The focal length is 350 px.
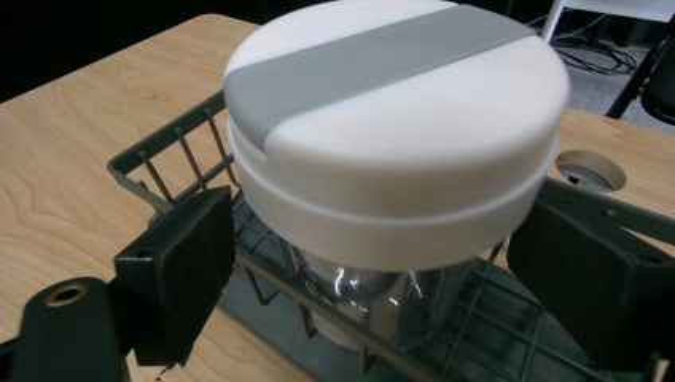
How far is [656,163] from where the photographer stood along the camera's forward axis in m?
0.278

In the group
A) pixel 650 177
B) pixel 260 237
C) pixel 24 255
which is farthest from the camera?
pixel 650 177

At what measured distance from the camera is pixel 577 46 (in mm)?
1607

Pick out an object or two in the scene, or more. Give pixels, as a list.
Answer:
- lid [398,102]

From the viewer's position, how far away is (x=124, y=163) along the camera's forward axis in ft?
0.507

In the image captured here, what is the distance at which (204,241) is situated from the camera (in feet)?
0.251

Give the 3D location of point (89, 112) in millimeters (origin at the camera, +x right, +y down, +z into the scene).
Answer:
(-259, -82, 360)

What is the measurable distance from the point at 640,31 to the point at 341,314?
6.912 feet

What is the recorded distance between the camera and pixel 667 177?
26.7 cm

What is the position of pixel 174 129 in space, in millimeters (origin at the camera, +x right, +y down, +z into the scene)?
(-79, -30, 168)

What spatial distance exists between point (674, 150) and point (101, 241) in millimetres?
457

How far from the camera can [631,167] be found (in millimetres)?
275

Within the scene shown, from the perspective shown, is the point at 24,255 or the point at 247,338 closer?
the point at 247,338

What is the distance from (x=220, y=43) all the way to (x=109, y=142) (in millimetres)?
210

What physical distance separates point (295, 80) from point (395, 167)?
35 millimetres

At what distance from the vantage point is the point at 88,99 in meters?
0.376

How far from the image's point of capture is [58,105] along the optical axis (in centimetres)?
37.0

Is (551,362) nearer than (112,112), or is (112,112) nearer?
(551,362)
